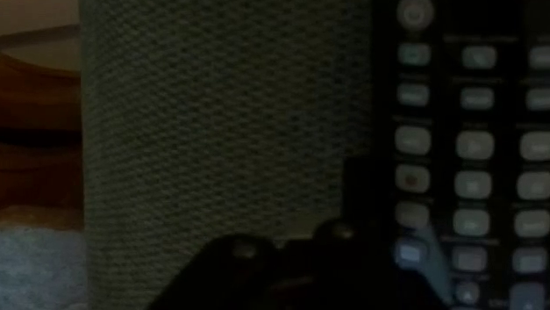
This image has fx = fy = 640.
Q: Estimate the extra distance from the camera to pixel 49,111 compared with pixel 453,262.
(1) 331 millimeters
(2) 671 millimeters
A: 1
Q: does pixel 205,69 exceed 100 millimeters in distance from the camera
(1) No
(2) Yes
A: 2
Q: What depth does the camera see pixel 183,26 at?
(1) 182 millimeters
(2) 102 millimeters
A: 1
